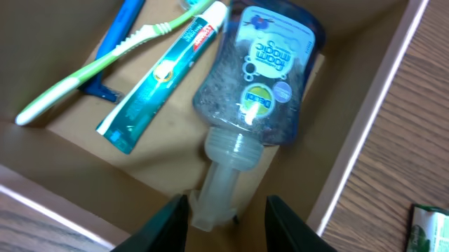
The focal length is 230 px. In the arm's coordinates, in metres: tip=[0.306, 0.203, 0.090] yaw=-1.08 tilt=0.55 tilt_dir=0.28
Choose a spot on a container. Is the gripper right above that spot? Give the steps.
Container: pixel (95, 187)
Spot straight below the gripper: (211, 185)
Offset right in the picture: about -0.065 m
Offset up in the picture: about 0.003 m
Picture right, in the arm's axes = (cos(yaw), sin(yaw)) = (cos(-1.08), sin(-1.08)) = (0.471, -0.882)
Picture up, in the arm's axes = (-sin(yaw), cos(yaw)) = (0.882, 0.471)
Move = offset right * picture right + offset up * picture up = -0.065 * (0.471, -0.882) + 0.003 * (0.882, 0.471) = (-0.028, 0.059) m
New position = tip + move = (0.306, 0.203) + (-0.028, 0.059) = (0.278, 0.262) m
Distance to move = sqrt((-0.028)^2 + 0.059^2) = 0.065 m
Lined up (within 0.02 m)? 0.065 >= 0.02, so no
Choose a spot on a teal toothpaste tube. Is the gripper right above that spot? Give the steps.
Teal toothpaste tube: pixel (122, 127)
Spot straight below the gripper: (211, 185)
Offset right in the picture: about -0.068 m
Offset up in the picture: about 0.041 m
Picture right, in the arm's axes = (cos(yaw), sin(yaw)) = (cos(-1.08), sin(-1.08)) = (0.471, -0.882)
Picture up, in the arm's axes = (-sin(yaw), cos(yaw)) = (0.882, 0.471)
Move = offset right * picture right + offset up * picture up = -0.068 * (0.471, -0.882) + 0.041 * (0.882, 0.471) = (0.004, 0.079) m
New position = tip + move = (0.306, 0.203) + (0.004, 0.079) = (0.310, 0.282) m
Distance to move = sqrt(0.004^2 + 0.079^2) = 0.079 m
Lined up (within 0.02 m)? 0.079 >= 0.02, so no
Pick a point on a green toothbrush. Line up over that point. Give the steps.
Green toothbrush: pixel (150, 31)
Spot straight below the gripper: (211, 185)
Offset right in the picture: about -0.050 m
Offset up in the picture: about 0.119 m
Picture right, in the arm's axes = (cos(yaw), sin(yaw)) = (cos(-1.08), sin(-1.08)) = (0.471, -0.882)
Picture up, in the arm's axes = (-sin(yaw), cos(yaw)) = (0.882, 0.471)
Move = offset right * picture right + offset up * picture up = -0.050 * (0.471, -0.882) + 0.119 * (0.882, 0.471) = (0.081, 0.100) m
New position = tip + move = (0.306, 0.203) + (0.081, 0.100) = (0.387, 0.303) m
Distance to move = sqrt(0.081^2 + 0.100^2) = 0.129 m
Lined up already (within 0.02 m)? 0.129 >= 0.02, so no
